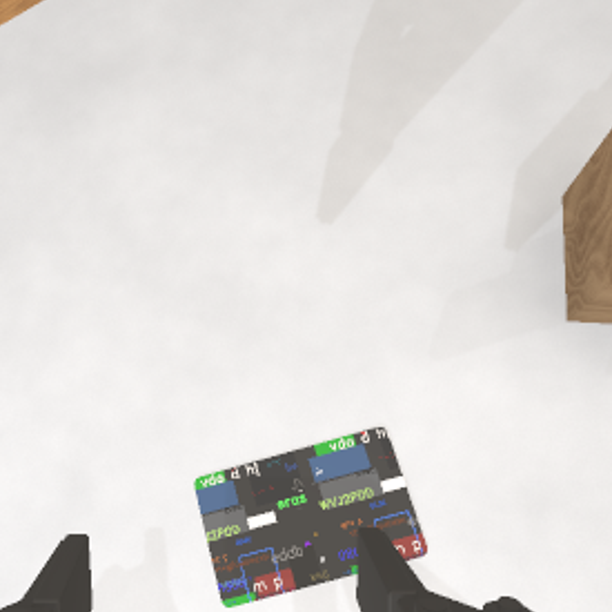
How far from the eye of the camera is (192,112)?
0.324m

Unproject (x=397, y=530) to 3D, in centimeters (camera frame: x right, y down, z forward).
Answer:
(3.6, 9.2, 25.0)

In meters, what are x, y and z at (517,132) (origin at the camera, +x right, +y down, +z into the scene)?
(0.098, -0.081, 0.313)

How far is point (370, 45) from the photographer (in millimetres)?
334

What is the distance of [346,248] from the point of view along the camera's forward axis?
0.295 metres

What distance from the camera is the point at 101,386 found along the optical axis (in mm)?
274

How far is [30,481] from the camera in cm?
25.9

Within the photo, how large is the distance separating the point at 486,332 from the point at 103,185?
199mm

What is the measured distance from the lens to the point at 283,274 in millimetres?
291

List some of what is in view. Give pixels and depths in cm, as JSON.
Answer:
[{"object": "card", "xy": [303, 515], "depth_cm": 25.3}]

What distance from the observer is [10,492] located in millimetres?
257

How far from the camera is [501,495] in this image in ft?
0.839
